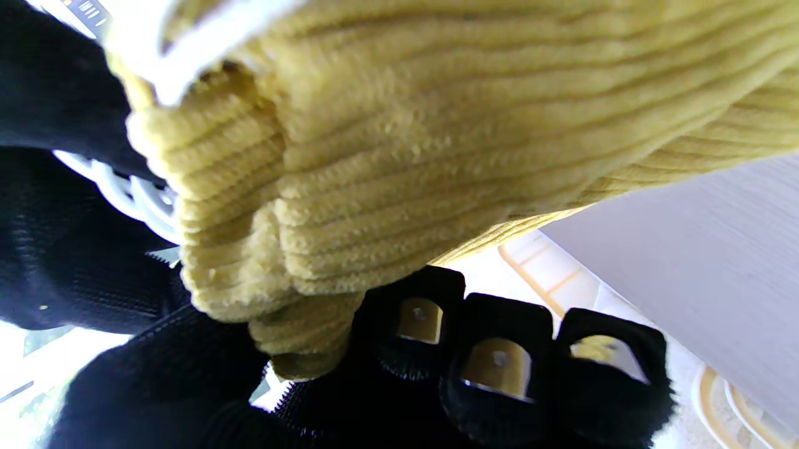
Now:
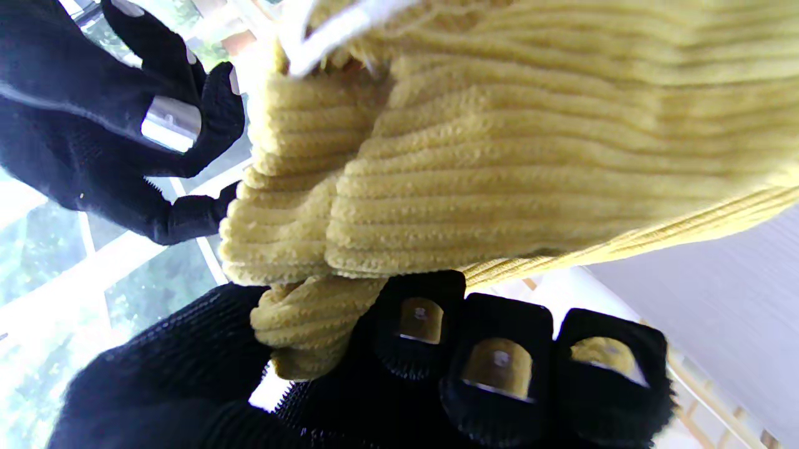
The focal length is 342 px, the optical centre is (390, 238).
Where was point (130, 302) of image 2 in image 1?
hidden
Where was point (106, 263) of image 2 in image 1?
hidden
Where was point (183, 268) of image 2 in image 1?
hidden
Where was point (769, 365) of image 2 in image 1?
out of view
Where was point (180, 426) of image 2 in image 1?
on the gripper
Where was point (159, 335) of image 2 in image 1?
on the gripper
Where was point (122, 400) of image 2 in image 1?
on the gripper
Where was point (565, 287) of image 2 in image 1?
hidden
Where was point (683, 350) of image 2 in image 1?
[764, 407]
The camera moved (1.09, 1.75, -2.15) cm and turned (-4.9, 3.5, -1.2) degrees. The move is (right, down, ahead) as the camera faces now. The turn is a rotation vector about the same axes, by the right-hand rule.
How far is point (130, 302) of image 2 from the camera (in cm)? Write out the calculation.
Match in image 1: hidden, so can't triangulate
Depth by eye ≈ 45.4 cm
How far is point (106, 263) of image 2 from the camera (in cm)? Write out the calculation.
Match in image 1: hidden, so can't triangulate
Depth by eye ≈ 48.8 cm
